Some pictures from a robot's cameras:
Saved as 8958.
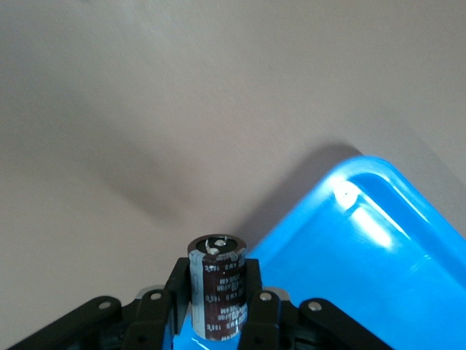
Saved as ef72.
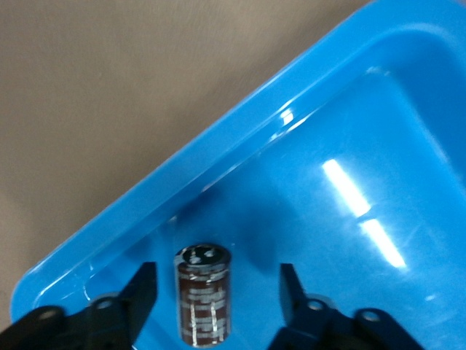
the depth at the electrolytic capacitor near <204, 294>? 5.1 in
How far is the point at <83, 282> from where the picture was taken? 6.4 in
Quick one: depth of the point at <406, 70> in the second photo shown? 5.1 in
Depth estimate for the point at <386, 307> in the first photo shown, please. 10.7 in
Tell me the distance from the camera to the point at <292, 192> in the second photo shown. 5.8 in
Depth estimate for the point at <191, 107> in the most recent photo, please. 5.8 in
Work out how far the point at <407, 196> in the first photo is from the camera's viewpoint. 8.8 in
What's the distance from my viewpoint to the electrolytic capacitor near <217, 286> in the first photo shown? 5.4 in
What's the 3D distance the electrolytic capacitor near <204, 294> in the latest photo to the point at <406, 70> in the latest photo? 5.5 in
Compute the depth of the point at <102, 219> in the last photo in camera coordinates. 5.0 in
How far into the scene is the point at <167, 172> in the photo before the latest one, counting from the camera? 9.4 in
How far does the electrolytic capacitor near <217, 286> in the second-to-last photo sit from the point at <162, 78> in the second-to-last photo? 6.5 in
